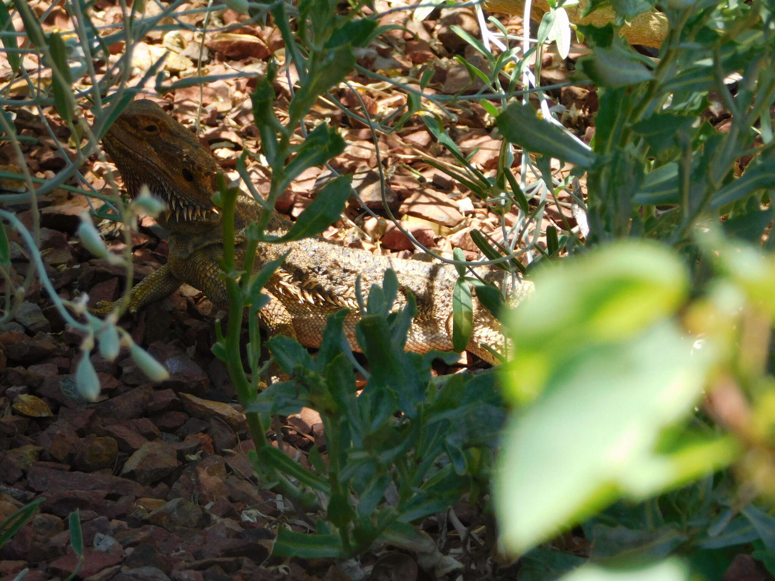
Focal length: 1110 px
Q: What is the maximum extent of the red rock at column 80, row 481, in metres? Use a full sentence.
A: The maximum extent of the red rock at column 80, row 481 is roughly 0.058 metres.
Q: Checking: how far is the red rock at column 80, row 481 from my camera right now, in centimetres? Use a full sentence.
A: In this image, the depth of the red rock at column 80, row 481 is roughly 55.1 centimetres.
